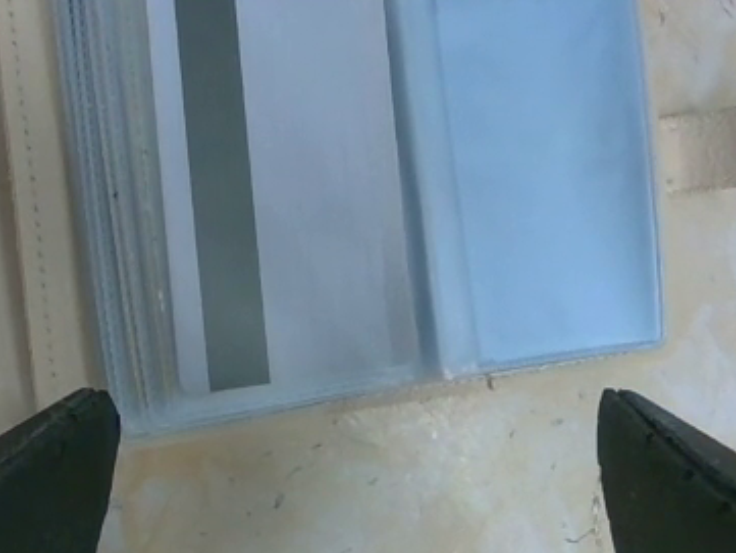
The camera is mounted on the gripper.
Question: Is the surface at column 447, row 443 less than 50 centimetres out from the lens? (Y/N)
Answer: Y.

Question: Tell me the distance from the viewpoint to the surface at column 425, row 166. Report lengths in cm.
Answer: 20.0

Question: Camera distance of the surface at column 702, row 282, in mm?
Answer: 241

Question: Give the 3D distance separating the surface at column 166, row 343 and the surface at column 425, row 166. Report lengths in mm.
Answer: 72

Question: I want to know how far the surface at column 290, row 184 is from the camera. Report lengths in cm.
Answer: 17.9

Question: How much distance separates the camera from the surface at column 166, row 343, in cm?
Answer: 16.6

